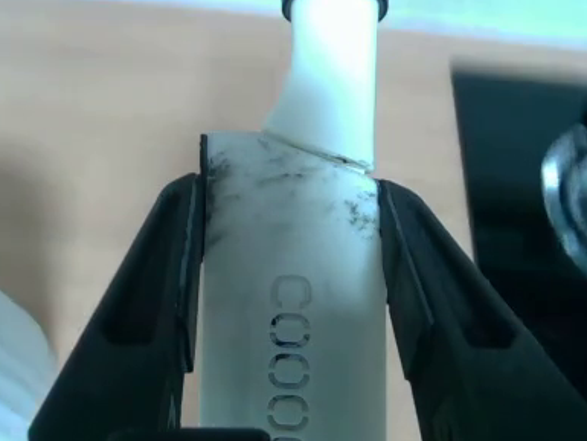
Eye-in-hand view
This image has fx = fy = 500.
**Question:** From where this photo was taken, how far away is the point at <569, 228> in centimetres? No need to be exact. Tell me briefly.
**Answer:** Relative to the camera, the point at <569, 228> sits at a depth of 50 cm.

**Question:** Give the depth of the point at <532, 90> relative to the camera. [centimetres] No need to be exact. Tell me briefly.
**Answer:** The camera sees the point at <532, 90> at a depth of 59 cm.

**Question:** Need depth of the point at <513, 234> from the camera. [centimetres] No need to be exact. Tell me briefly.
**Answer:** From the viewpoint of this photo, the point at <513, 234> is 50 cm away.

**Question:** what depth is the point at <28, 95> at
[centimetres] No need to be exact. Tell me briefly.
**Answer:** The range from the camera to the point at <28, 95> is 55 cm.

